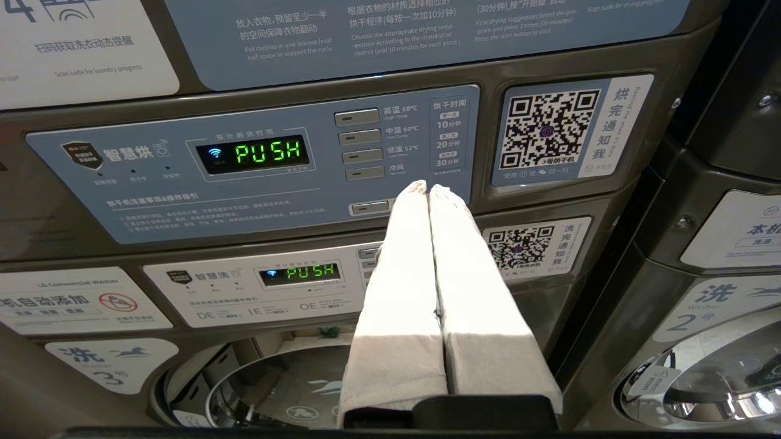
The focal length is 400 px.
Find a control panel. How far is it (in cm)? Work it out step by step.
Location: (244, 165)
Edges: (72, 190), (474, 146)
Size in the image = sqrt((474 - 72)^2 + (190 - 146)^2) = 404 px
Actual size: about 27.8 cm
Depth = focal length * actual size / size in the image = 400 * 27.8 / 404 = 27.5 cm
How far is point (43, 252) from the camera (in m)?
0.32
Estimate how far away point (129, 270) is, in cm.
34.1
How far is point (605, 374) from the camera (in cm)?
63.9
